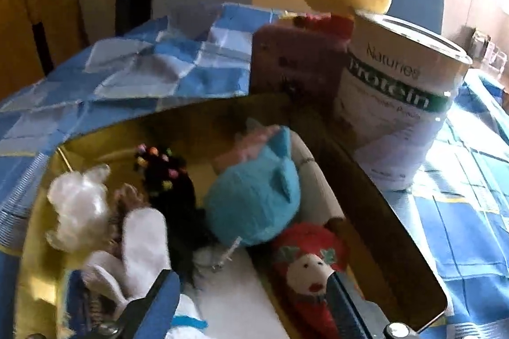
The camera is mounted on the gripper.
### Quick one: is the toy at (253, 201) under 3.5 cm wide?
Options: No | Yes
No

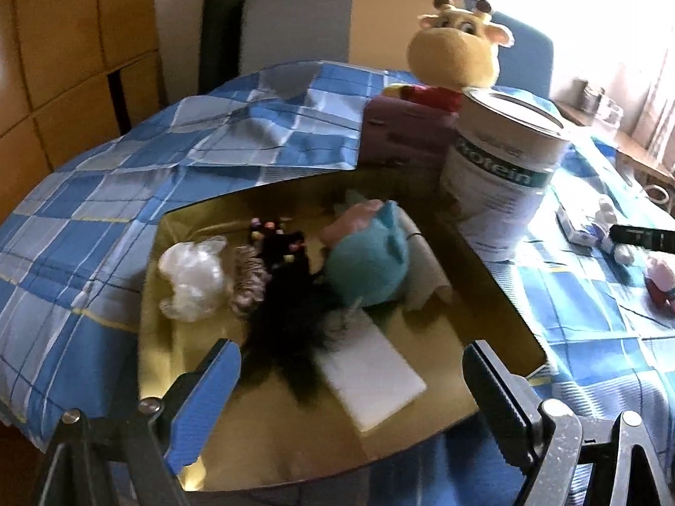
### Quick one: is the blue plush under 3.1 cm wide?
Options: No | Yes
No

